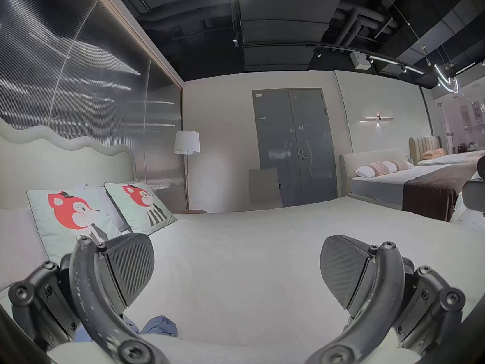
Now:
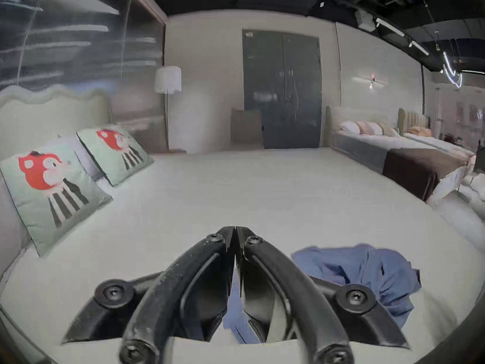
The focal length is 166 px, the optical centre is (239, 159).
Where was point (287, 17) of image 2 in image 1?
[290, 75]
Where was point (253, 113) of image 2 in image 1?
[269, 171]
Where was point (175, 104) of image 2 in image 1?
[194, 167]
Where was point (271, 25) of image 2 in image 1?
[277, 85]
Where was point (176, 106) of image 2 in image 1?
[195, 169]
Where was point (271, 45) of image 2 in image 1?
[280, 104]
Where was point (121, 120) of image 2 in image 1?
[145, 178]
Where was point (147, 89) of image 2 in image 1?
[168, 151]
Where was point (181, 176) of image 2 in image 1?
[204, 233]
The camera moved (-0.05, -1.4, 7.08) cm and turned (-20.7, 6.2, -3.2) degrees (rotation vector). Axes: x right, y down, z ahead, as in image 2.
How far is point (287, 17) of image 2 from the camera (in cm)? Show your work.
Match in image 1: (290, 75)
Lens distortion: too large to triangulate
Estimated depth ≈ 223.4 cm
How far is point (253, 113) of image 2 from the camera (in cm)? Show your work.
Match in image 1: (269, 171)
Lens distortion: small
Without the rotation = (269, 171) rotated by (20.7, -6.2, 3.2) degrees = (252, 111)
Parallax in y = 111 - 113 = -2 px, too small to triangulate
Estimated depth ≈ 193.8 cm
